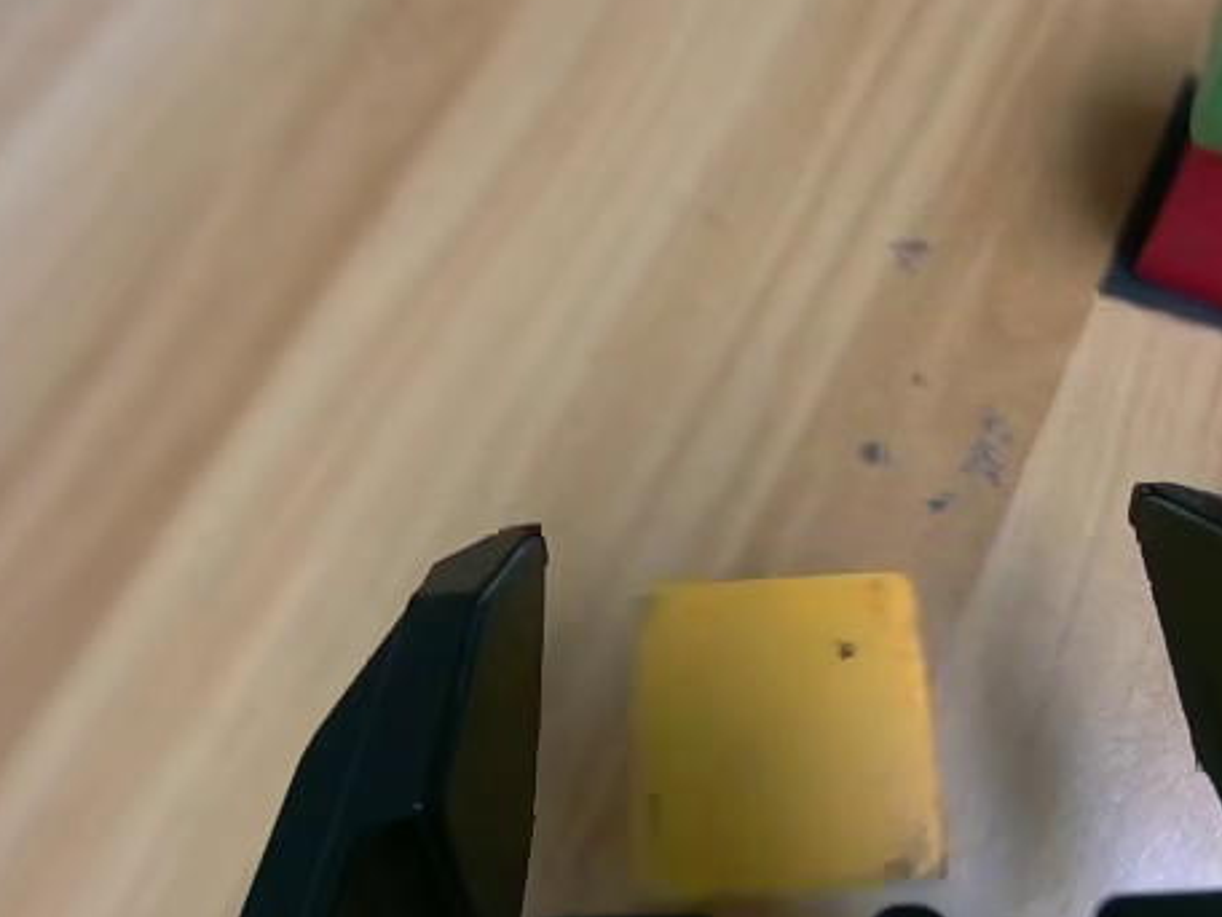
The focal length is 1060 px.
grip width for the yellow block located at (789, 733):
3.8cm.
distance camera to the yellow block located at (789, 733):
13.4cm.
